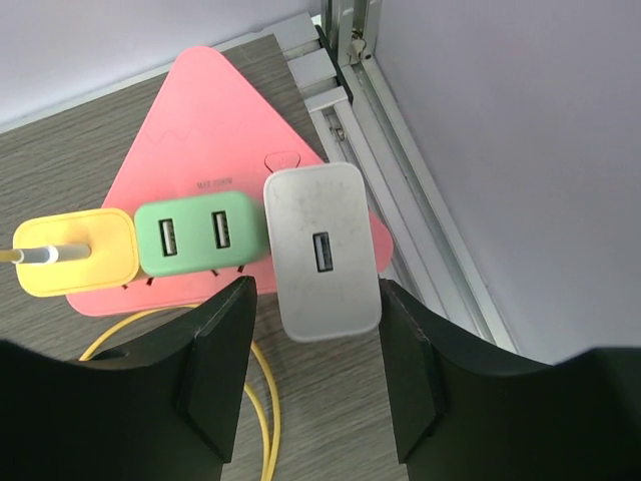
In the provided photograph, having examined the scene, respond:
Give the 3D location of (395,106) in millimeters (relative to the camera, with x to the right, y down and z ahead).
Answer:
(50, -91, 268)

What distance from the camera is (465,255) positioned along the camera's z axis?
24.5cm

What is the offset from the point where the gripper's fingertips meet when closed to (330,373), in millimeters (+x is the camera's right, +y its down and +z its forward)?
(7, 49, 47)

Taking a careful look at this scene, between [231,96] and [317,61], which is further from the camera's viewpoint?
[317,61]

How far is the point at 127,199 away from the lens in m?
0.172

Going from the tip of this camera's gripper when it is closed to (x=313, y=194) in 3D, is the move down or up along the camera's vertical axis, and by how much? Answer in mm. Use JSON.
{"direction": "up", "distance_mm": 32}

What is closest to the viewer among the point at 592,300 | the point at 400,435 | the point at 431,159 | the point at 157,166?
the point at 400,435

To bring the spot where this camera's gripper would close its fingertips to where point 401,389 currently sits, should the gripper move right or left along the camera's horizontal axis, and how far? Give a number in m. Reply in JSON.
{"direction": "right", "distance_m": 0.024}

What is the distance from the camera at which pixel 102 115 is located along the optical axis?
224 mm

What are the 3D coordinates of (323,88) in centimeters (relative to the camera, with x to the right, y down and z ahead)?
(0.1, -9.6, 24.9)

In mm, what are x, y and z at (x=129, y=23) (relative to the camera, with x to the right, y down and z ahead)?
(-103, -116, 209)

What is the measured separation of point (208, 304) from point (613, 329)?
140 mm

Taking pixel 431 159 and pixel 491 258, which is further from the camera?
pixel 431 159

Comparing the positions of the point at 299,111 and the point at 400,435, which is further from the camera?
the point at 299,111

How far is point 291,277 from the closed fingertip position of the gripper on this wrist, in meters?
0.031

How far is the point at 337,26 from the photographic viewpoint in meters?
0.243

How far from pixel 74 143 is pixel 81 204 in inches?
1.48

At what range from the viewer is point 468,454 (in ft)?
0.209

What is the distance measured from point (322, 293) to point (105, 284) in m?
0.075

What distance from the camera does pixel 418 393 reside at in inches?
3.39

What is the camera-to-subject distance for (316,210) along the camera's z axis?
12.1cm

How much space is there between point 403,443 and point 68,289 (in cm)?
11.8

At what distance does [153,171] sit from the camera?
172 mm

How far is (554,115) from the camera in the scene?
0.418 feet

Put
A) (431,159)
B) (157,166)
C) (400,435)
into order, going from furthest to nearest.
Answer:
(431,159), (157,166), (400,435)

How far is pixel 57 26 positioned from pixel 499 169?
0.226 meters

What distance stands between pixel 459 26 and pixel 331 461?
0.670 ft
